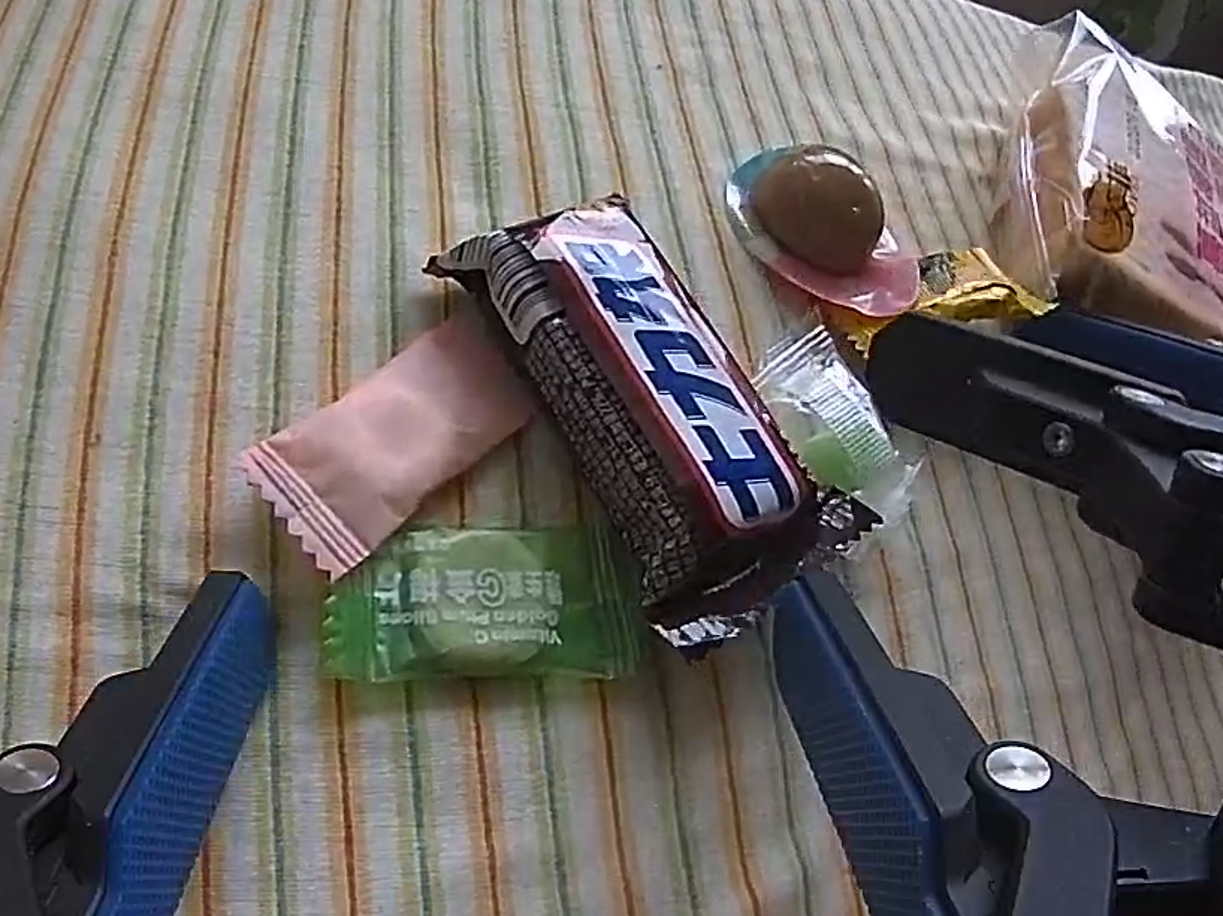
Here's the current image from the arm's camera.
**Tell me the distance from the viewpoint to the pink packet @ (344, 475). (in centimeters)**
12.4 cm

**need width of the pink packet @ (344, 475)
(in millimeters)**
20 mm

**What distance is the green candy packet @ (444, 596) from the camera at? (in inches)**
4.8 in

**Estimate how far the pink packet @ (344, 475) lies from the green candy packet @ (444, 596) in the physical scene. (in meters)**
0.022 m

